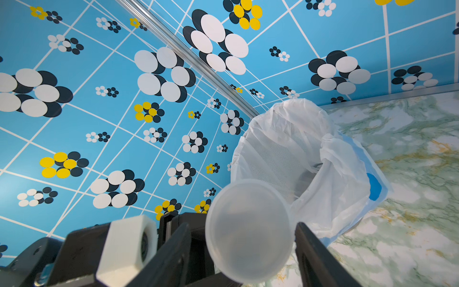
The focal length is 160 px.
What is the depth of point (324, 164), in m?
0.23
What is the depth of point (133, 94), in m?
0.58
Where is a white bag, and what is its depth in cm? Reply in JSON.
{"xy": [292, 151], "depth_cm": 45.6}
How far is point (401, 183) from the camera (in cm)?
36.1
